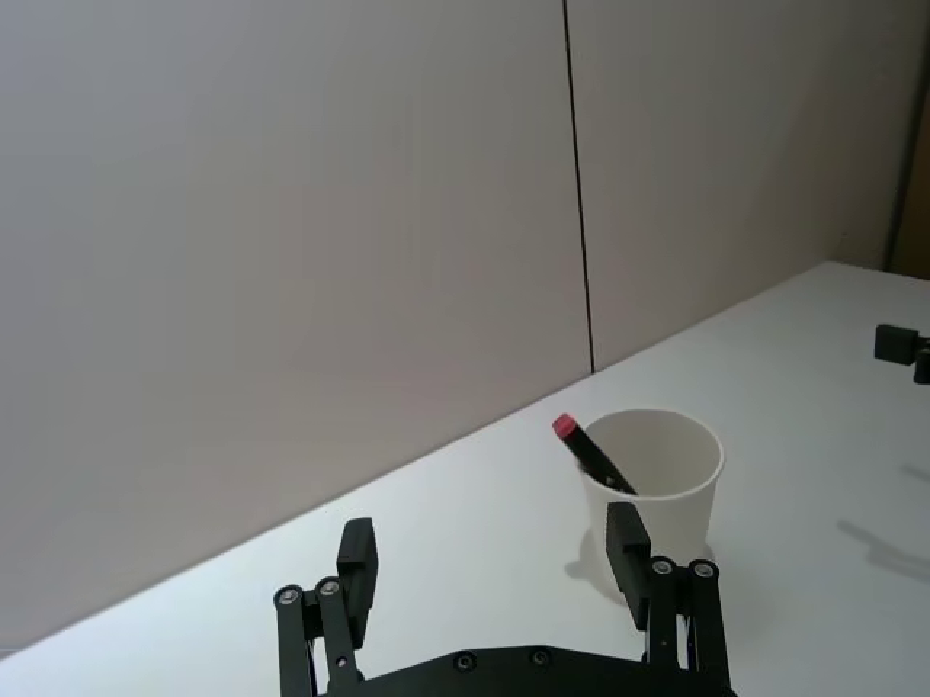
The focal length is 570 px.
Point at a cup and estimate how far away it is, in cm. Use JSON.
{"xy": [670, 456], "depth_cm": 37.3}
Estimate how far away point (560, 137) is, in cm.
51.6
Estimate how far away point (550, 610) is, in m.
0.39
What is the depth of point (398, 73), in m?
0.42
